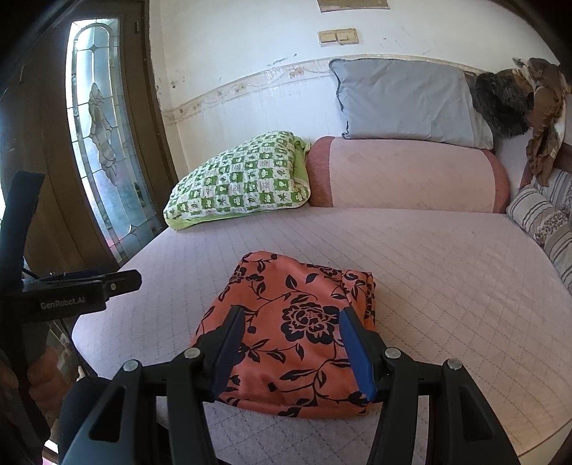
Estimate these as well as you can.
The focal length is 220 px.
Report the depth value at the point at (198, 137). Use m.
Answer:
~1.09 m
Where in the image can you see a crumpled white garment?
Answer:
This image doesn't seem to have a crumpled white garment in it.
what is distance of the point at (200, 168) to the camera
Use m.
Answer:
~0.75 m
